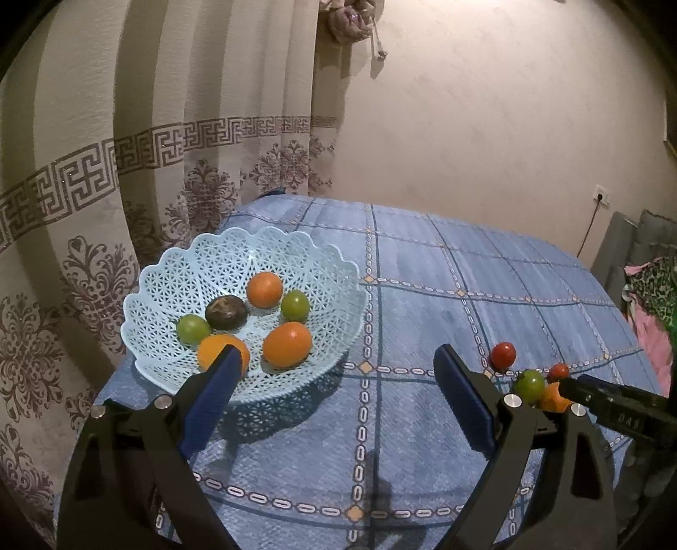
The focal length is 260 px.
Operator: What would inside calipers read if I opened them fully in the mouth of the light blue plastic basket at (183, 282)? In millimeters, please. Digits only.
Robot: 207
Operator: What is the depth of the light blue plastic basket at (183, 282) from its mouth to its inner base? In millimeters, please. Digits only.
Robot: 52
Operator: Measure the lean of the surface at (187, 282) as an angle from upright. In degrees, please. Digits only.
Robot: 43
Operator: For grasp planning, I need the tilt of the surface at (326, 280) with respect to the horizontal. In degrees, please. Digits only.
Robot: 54
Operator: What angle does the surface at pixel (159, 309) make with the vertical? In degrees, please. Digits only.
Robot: 42
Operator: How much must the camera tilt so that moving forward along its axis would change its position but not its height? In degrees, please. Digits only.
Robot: 36
